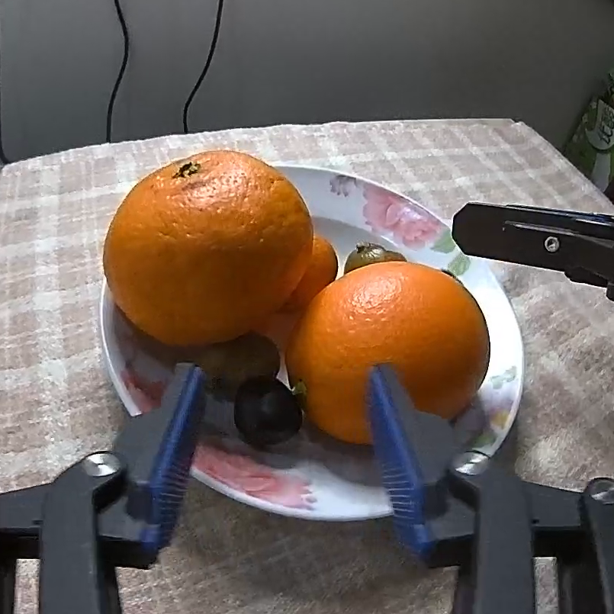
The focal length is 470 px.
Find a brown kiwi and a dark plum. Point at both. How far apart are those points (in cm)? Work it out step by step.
Brown kiwi: pixel (239, 358), depth ≈ 16.8 cm
Dark plum: pixel (269, 412), depth ≈ 14.9 cm
Gap in the image plane ≈ 1.8 cm
Depth gap = 16.8 − 14.9 = 1.9 cm
Straight-line distance = √(gap in the image plane² + depth gap²) = √(1.8² + 1.9²) = 2.6 cm
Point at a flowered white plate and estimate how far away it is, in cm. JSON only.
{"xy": [506, 358], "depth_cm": 18.5}
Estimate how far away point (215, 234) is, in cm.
13.7
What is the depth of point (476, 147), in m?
0.39
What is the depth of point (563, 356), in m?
0.22
